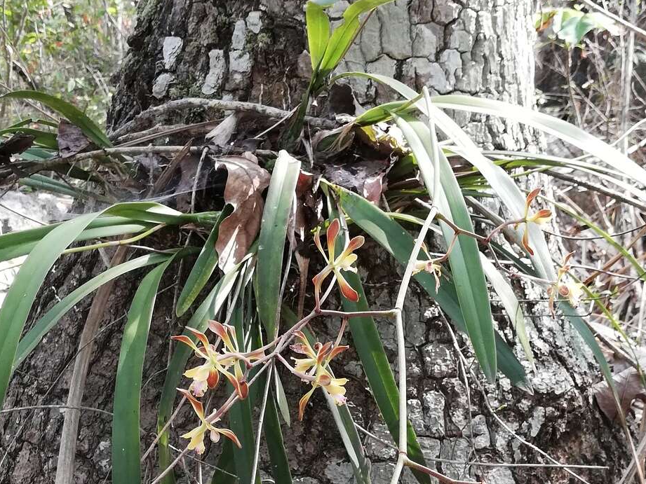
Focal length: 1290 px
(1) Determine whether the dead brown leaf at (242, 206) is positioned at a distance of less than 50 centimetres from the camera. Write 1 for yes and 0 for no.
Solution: 0
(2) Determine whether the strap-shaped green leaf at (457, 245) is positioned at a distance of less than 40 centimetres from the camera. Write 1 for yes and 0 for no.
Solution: 0
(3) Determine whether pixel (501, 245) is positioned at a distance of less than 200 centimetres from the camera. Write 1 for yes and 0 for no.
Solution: 1
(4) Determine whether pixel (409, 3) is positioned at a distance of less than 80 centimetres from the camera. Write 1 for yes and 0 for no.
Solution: 0
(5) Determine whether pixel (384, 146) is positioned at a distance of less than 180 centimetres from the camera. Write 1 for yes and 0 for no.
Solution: 1
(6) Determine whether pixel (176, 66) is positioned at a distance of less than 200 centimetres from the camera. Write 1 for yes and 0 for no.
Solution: 1
